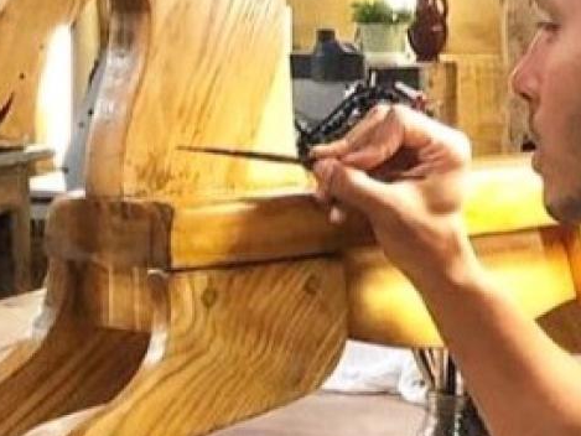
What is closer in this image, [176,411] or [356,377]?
[176,411]

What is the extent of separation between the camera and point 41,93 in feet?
4.40

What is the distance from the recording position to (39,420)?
147 centimetres

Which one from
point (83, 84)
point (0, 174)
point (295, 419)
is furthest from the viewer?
point (83, 84)

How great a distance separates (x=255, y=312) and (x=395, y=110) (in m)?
0.17

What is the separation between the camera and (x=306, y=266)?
1.39 meters

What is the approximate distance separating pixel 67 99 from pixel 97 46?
0.29 m

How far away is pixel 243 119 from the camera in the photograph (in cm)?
143

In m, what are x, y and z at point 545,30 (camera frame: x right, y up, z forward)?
(0.13, 0.09, 0.99)

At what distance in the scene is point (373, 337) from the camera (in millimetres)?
1437

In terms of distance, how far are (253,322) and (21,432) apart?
22cm

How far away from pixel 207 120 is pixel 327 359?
7.5 inches

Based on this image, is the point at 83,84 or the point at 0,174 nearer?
the point at 0,174

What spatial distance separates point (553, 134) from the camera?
3.20 feet

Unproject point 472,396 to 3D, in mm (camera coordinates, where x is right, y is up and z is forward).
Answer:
(129, -127, 1396)

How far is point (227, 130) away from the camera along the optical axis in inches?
55.8

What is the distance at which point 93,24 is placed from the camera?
647 cm

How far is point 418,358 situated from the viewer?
1860 millimetres

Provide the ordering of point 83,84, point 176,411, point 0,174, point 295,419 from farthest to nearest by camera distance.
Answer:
point 83,84 > point 0,174 > point 295,419 > point 176,411

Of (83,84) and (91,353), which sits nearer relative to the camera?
(91,353)

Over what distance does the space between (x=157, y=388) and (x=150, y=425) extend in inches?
1.0

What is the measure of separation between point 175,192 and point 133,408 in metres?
0.16

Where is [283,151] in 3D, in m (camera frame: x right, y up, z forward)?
(-0.01, 0.05, 1.47)
